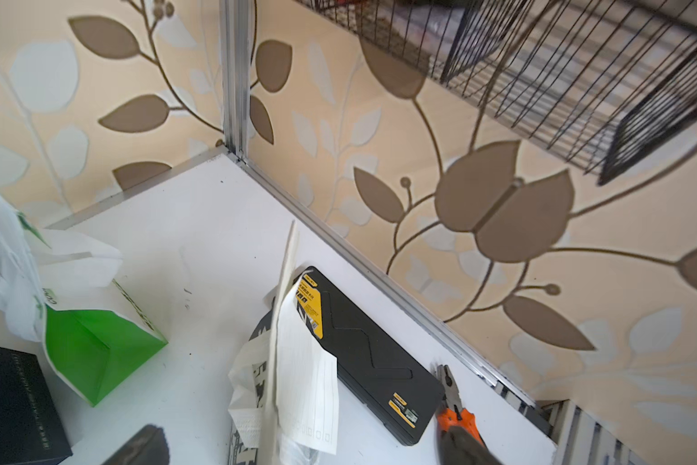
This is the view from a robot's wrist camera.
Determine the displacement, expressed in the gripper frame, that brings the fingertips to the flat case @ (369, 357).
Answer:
Right: 8.6 centimetres, down: 18.8 centimetres, forward: 24.5 centimetres
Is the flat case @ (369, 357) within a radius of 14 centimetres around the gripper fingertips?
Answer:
No
